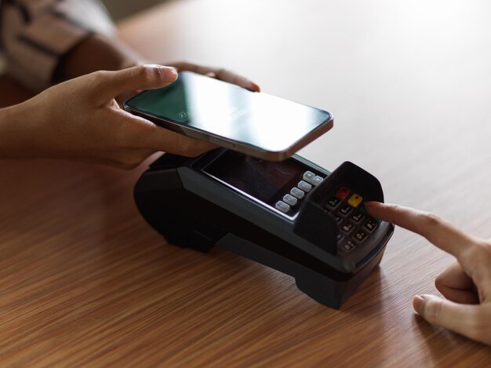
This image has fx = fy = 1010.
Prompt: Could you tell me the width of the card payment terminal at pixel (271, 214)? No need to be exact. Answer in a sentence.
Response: In reality, the card payment terminal at pixel (271, 214) is 7 cm wide.

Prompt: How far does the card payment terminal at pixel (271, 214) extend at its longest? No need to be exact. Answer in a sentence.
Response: The actual length of the card payment terminal at pixel (271, 214) is close to 17 cm.

